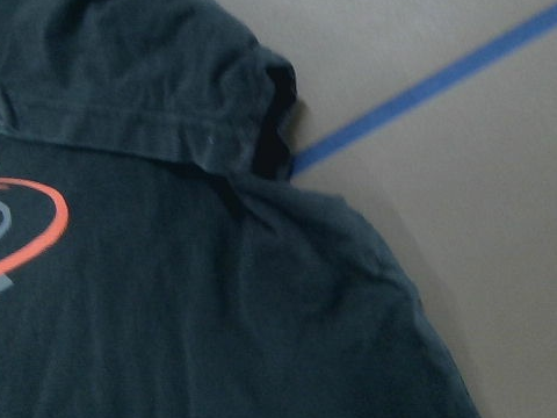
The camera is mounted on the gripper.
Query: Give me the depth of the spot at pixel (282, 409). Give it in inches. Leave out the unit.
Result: 10.0
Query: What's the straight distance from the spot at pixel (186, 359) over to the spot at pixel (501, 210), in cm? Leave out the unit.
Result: 16.6
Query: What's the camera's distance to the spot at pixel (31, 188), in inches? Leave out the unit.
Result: 12.2
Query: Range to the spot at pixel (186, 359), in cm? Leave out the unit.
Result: 27.0
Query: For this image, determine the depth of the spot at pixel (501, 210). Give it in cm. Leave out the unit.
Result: 23.6
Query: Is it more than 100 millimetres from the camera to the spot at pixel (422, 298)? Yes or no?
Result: yes
